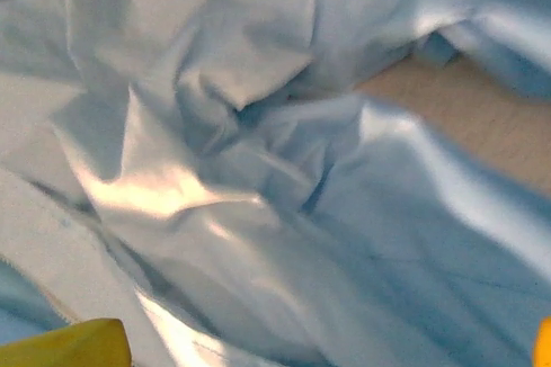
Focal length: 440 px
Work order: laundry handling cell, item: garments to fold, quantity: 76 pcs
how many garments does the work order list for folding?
The work order lists 76 pcs.
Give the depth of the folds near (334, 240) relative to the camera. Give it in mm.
roughly 236 millimetres
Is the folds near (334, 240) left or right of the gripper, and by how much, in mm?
right: 3 millimetres
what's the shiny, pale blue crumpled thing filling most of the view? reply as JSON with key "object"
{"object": "piece of fabric"}
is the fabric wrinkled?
Yes, heavily creased.
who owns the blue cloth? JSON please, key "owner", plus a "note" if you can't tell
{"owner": null, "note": "can't tell from the photo"}
